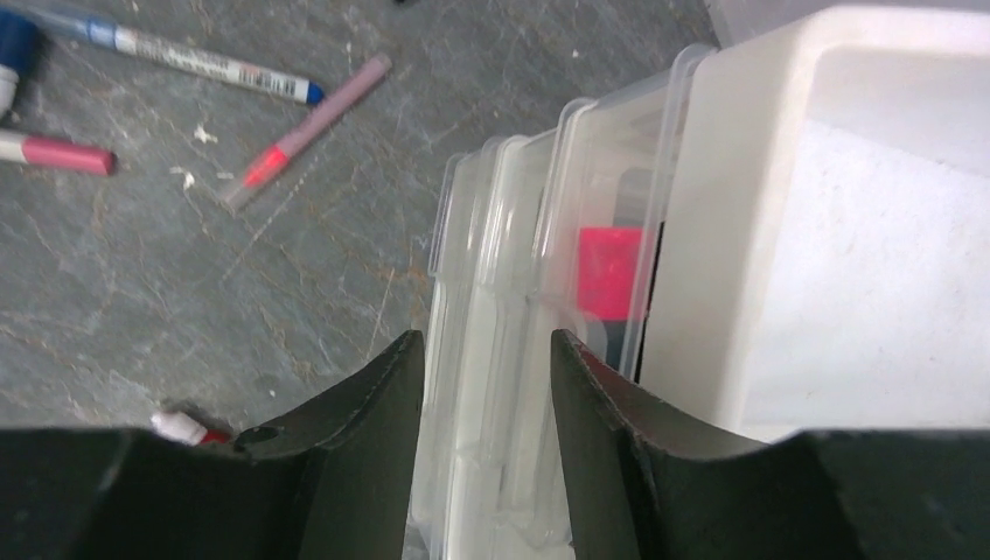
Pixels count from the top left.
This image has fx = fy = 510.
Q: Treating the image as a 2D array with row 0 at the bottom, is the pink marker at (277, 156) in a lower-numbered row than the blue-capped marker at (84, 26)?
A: yes
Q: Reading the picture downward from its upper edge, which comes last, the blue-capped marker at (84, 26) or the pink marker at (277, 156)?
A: the pink marker
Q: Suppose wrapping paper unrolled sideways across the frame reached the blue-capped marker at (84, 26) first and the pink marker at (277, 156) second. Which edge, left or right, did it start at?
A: left
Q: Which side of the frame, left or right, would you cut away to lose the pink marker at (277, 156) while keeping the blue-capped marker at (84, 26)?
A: right
